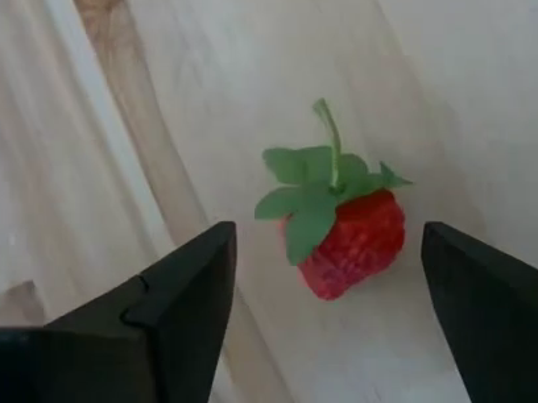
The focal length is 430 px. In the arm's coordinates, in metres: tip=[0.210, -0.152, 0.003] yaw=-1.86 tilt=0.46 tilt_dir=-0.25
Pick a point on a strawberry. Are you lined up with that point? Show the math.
Strawberry: pixel (346, 239)
Spot straight below the gripper: (339, 244)
Error right in the image: about 0.002 m
Error up in the image: about 0.002 m
Image right, in the arm's axes = (cos(yaw), sin(yaw)) = (cos(-1.86), sin(-1.86)) = (-0.285, -0.958)
Image up, in the arm's axes = (-sin(yaw), cos(yaw)) = (0.958, -0.285)
Move = error right * image right + error up * image up = 0.002 * (-0.285, -0.958) + 0.002 * (0.958, -0.285) = (0.001, -0.002) m
New position = tip + move = (0.210, -0.152) + (0.001, -0.002) = (0.211, -0.154) m
Distance to move = sqrt(0.001^2 + (-0.002)^2) = 0.002 m
Lined up (within 0.02 m)? 0.002 < 0.02, so yes
